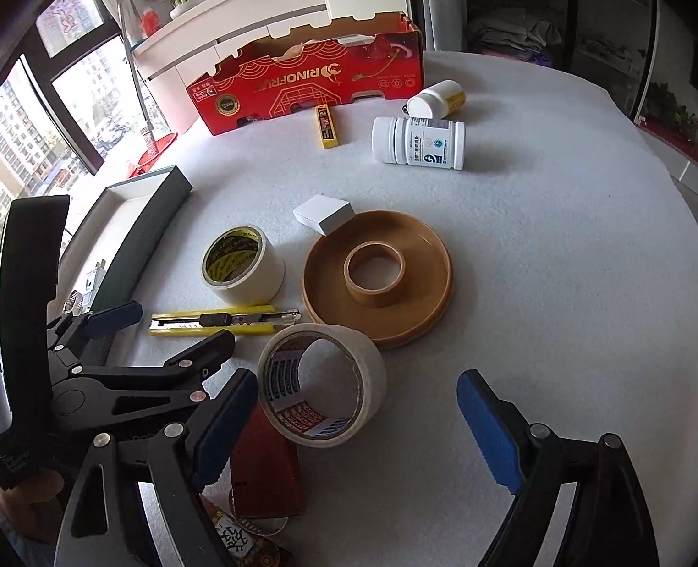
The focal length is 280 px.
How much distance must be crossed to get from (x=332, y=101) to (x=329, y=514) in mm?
376

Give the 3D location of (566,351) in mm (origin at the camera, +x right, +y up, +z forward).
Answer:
(120, -36, 118)

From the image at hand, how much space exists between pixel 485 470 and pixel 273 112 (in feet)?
1.294

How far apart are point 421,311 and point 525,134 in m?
0.223

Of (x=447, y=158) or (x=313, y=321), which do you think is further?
(x=447, y=158)

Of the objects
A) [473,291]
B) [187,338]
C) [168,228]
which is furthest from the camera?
[168,228]

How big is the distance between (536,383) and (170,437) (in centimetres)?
15.9

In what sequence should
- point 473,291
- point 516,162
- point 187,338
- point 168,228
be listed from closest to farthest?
point 473,291 → point 187,338 → point 516,162 → point 168,228

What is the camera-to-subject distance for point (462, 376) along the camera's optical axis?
0.345 ft

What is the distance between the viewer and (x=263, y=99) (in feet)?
0.920

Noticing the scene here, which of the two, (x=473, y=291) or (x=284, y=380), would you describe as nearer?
(x=284, y=380)

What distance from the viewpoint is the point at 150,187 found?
0.267 metres

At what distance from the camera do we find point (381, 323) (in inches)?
5.65

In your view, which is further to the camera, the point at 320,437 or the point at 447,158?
the point at 447,158

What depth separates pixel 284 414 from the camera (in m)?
0.112

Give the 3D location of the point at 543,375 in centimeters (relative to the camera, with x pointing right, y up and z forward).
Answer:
(10.1, -4.7, 11.6)

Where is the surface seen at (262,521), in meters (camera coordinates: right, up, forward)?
(-0.047, -0.124, 0.104)

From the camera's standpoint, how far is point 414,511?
0.098 metres

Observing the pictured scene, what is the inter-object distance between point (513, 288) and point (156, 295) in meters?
0.260

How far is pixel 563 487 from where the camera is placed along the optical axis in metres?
0.088

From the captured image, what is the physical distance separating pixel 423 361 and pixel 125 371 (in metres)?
0.149

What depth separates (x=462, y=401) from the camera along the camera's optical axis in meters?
0.102

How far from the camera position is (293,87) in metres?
0.268
